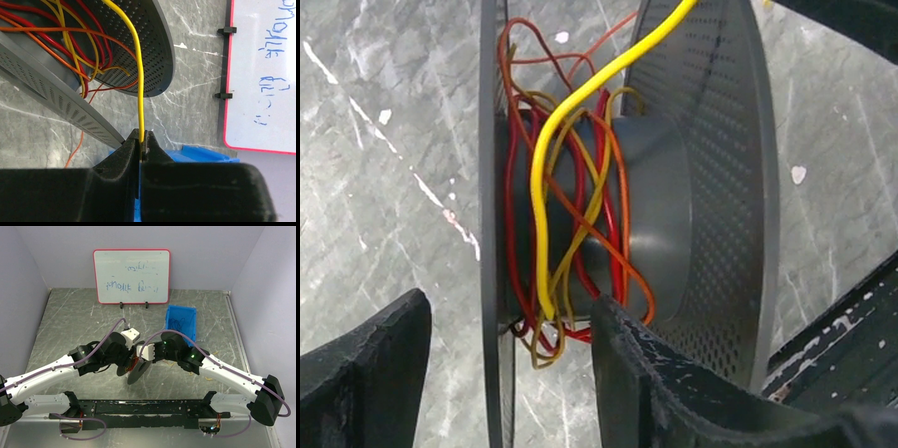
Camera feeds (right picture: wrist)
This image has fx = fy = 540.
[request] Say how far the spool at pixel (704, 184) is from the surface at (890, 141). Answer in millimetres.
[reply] 226 millimetres
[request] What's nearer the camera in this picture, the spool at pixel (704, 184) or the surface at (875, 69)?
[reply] the spool at pixel (704, 184)
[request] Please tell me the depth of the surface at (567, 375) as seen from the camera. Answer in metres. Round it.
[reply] 0.32 metres
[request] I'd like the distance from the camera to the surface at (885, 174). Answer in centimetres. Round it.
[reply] 34 centimetres
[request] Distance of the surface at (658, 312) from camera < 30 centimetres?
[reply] yes
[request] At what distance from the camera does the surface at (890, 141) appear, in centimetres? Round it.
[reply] 34 centimetres
